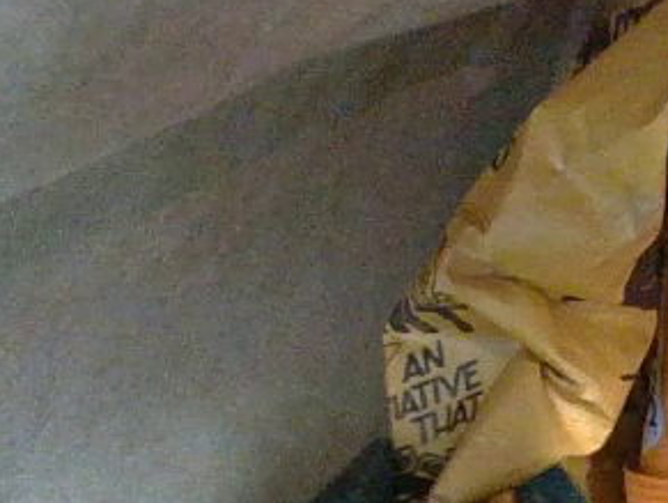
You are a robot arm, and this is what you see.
The nearer to the camera, of point (x=109, y=198) and point (x=508, y=465), is point (x=508, y=465).
The camera sees point (x=83, y=373) at a depth of 19.4 centimeters.
A straight line from the crumpled yellow packet at (x=591, y=198) to point (x=508, y=465) would be 3.8 centimeters long.
The crumpled yellow packet at (x=591, y=198) appears at a camera distance of 11.9 centimeters.
Relative to the camera, point (x=630, y=244) sits at a depth of 12.0 centimeters.
The distance between the camera and point (x=549, y=366) comes out to 12.2 centimeters.
